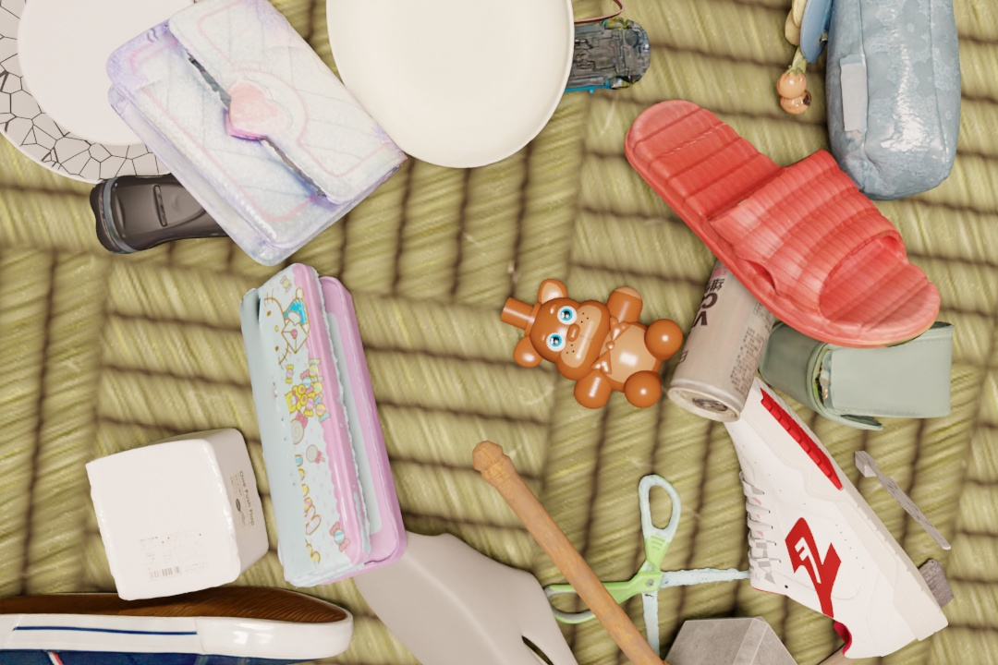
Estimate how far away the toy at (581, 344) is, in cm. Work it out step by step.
Edges: (516, 344), (682, 344)
Real size parallel to the image plane ≈ 12.1 cm
Apparent size = 682 − 516 = 166 px
Focal length ≈ 850 px
Distance from the camera = focal length × real size ÷ apparent size = 850 × 12.1 ÷ 166 = 62.0 cm
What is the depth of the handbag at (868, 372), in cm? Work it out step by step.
Edges: (760, 373), (951, 372)
Real size parallel to the image plane ≈ 13.5 cm
Apparent size = √((951 − 760)² + (373 − 372)²) = 191 px
Distance from the camera = focal length × real size ÷ apparent size = 850 × 13.5 ÷ 191 = 60.1 cm
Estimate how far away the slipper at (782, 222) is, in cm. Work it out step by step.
Edges: (673, 99), (899, 343)
Real size parallel to the image plane ≈ 21.9 cm
Apparent size = √((899 − 673)² + (343 − 99)²) = 333 px
Distance from the camera = focal length × real size ÷ apparent size = 850 × 21.9 ÷ 333 = 55.9 cm
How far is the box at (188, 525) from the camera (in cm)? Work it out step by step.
Edges: (100, 536), (258, 495)
Real size parallel to the image plane ≈ 12.1 cm
Apparent size = √((258 − 100)² + (536 − 495)²) = 163 px
Distance from the camera = focal length × real size ÷ apparent size = 850 × 12.1 ÷ 163 = 63.1 cm
